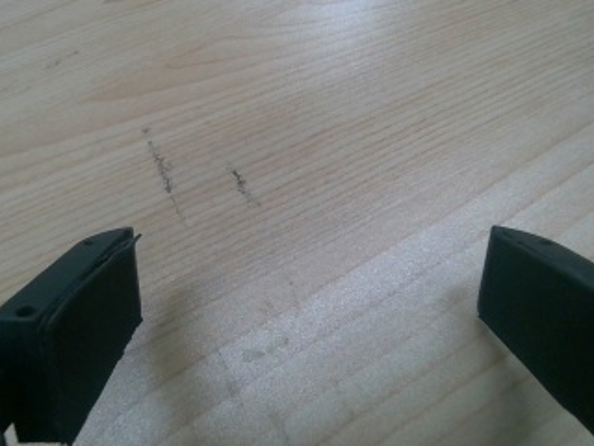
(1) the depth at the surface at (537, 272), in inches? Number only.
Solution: 3.0
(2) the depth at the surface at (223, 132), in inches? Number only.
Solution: 5.3
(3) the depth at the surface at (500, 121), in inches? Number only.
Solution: 5.3
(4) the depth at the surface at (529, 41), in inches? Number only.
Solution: 5.9
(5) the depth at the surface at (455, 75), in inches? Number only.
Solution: 5.6
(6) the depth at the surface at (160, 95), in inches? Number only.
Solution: 5.7
